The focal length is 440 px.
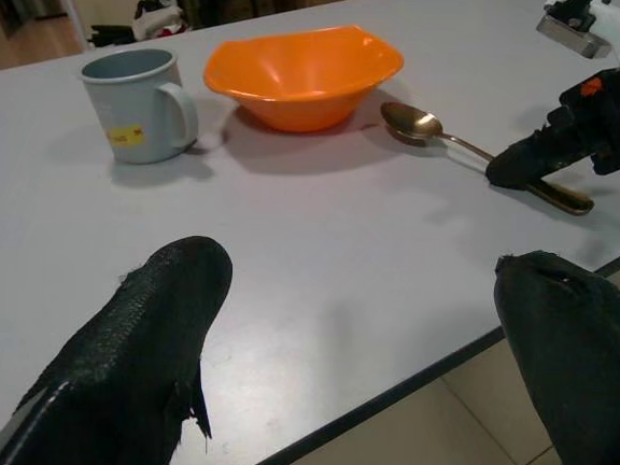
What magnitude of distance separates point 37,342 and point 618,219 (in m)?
0.365

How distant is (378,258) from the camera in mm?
278

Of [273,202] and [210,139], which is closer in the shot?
[273,202]

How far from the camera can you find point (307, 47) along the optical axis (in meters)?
0.476

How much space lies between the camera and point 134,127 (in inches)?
14.38

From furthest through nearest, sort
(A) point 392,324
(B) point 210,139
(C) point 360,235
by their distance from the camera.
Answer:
(B) point 210,139 > (C) point 360,235 > (A) point 392,324

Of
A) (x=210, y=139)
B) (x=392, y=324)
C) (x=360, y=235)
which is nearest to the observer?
(x=392, y=324)

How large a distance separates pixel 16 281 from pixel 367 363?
0.234m

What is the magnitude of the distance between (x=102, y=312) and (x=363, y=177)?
0.299m

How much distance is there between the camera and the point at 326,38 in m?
0.474

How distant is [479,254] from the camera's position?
0.273 m

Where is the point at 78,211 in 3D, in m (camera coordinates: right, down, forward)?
(-0.180, -0.016, 0.345)

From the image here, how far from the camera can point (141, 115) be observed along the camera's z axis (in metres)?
0.360

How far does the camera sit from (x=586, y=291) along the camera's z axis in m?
0.071

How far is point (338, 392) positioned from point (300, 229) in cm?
12.6

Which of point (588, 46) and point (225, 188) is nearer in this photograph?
point (588, 46)

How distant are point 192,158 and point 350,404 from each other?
0.267 m

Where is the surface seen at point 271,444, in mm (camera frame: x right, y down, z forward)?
(-17, 94, 195)

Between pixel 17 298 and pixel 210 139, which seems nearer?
pixel 17 298

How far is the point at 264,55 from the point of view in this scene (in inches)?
18.53

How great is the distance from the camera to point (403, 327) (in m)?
0.236

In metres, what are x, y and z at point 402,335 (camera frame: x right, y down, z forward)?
(0.049, 0.055, 0.232)
